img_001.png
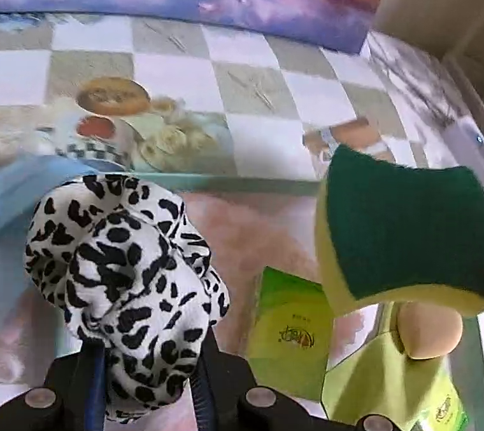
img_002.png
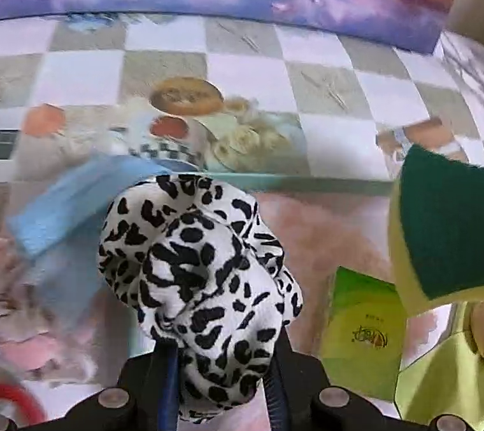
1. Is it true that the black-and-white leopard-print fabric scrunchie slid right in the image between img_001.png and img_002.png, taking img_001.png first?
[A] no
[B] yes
B
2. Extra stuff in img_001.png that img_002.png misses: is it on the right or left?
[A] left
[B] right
B
